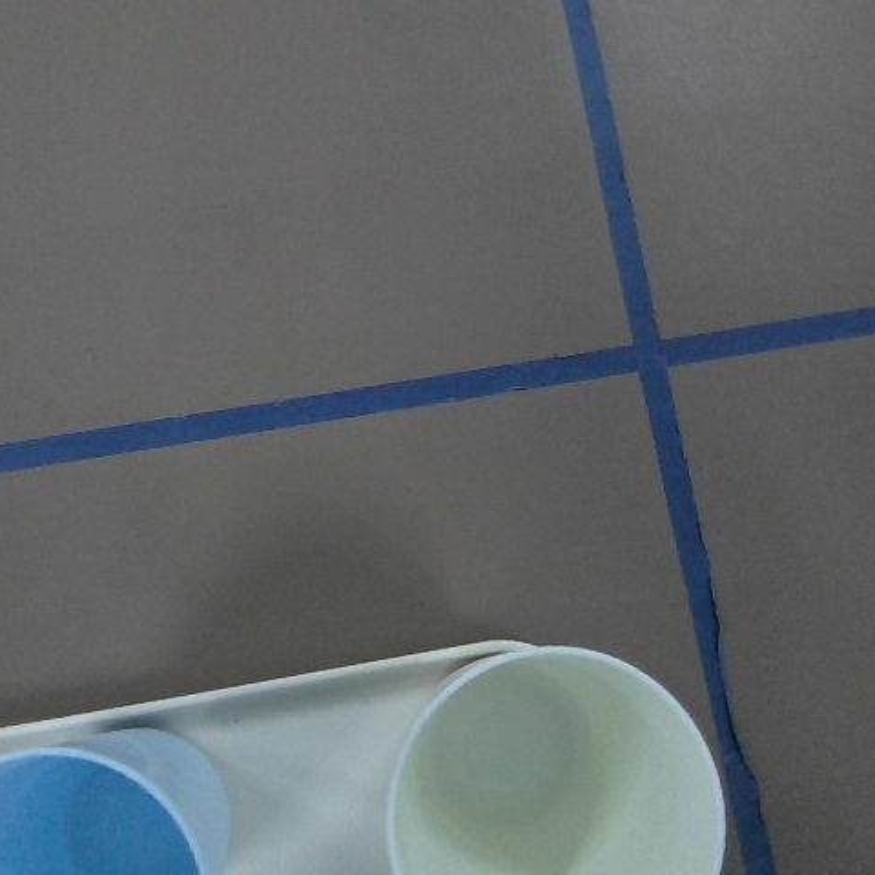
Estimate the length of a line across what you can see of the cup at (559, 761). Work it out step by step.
Real size ≈ 9.5 cm
Opposite edges: (400, 761), (711, 761)
Size in pixels = 711 - 400 = 311 px
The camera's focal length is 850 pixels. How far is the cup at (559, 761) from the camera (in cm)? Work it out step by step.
Distance from the camera = focal length · real size / size in pixels = 850 · 9.5 / 311 = 26.0 cm
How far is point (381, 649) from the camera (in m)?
0.283
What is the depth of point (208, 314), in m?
0.301
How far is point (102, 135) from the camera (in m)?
0.312
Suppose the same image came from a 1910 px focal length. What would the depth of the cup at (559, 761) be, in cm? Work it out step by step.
Distance from the camera = focal length · real size / size in pixels = 1910 · 9.5 / 311 = 58.3 cm
